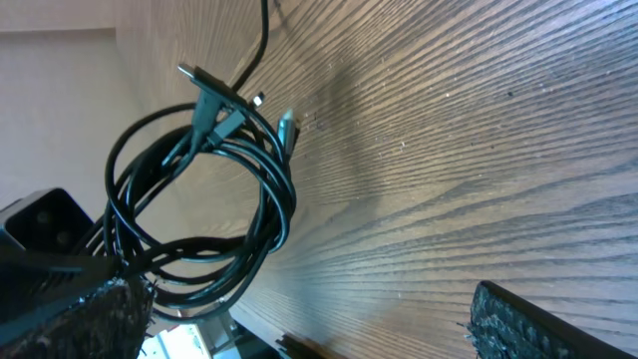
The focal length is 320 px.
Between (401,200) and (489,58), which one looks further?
(401,200)

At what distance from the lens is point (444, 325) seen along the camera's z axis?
0.225 meters

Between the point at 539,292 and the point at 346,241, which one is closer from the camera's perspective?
the point at 539,292

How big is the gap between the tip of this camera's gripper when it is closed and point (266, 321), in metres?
0.572

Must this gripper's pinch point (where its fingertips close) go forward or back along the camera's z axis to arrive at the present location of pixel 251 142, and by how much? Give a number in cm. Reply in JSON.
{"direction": "forward", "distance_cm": 9.5}

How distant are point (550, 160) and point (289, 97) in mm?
201

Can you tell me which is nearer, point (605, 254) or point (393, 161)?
point (605, 254)

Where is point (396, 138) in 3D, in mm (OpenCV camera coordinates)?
(50, -25, 202)

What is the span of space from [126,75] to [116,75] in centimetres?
2.3

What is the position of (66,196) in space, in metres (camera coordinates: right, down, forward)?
(-0.174, 0.013, 0.224)

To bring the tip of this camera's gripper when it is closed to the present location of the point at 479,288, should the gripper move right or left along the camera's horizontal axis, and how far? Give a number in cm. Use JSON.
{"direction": "right", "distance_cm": 4.7}

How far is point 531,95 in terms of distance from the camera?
0.135 m

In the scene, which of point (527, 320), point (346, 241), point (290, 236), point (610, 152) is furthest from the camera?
point (290, 236)

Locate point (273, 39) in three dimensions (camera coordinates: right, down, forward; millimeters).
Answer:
(-36, -116, 270)

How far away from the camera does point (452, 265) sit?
0.202m

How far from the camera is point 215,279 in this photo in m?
0.181

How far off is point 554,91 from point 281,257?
357 mm

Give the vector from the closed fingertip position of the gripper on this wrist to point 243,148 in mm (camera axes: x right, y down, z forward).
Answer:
(-42, -52, 95)

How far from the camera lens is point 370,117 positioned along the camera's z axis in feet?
0.701

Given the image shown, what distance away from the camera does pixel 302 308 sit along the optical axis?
43.1 cm

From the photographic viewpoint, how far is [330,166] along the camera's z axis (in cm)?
26.8

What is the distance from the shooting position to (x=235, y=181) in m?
0.470

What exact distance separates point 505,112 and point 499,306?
0.323 ft

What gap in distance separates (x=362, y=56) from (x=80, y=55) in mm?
907

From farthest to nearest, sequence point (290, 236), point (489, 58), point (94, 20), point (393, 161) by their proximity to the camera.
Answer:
1. point (94, 20)
2. point (290, 236)
3. point (393, 161)
4. point (489, 58)

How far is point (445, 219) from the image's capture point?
194 millimetres

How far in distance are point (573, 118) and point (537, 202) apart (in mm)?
41
